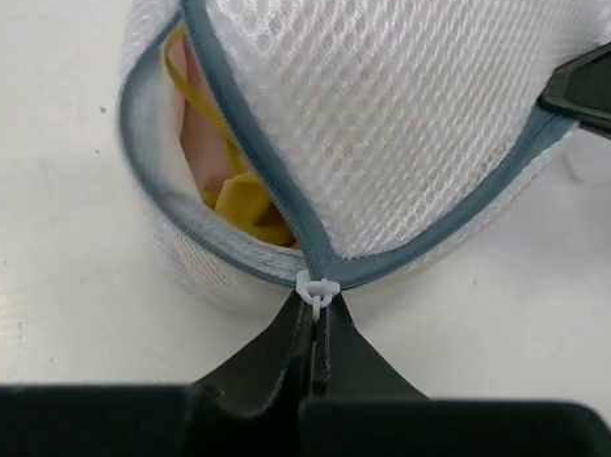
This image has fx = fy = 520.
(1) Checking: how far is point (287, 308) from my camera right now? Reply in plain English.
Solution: 12.3 cm from the camera.
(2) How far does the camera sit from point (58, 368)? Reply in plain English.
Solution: Around 22.9 cm.
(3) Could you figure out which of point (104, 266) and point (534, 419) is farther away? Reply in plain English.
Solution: Point (104, 266) lies farther out.
